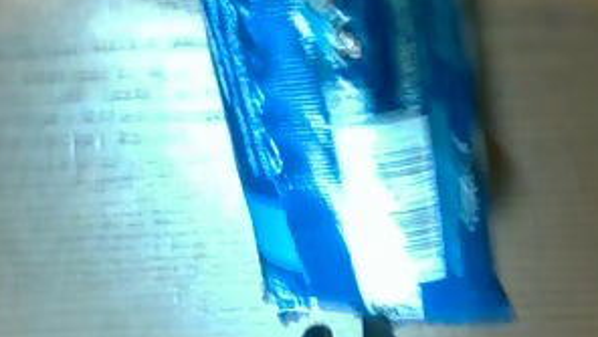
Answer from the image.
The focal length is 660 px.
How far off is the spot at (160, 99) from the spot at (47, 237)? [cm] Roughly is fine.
around 5 centimeters

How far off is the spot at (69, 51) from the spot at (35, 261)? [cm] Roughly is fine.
around 6 centimeters

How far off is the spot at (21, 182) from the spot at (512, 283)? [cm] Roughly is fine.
around 13 centimeters

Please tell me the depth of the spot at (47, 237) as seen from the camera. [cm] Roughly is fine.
around 17 centimeters

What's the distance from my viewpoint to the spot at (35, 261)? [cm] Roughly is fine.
around 18 centimeters

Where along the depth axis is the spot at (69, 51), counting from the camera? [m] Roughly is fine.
around 0.14 meters

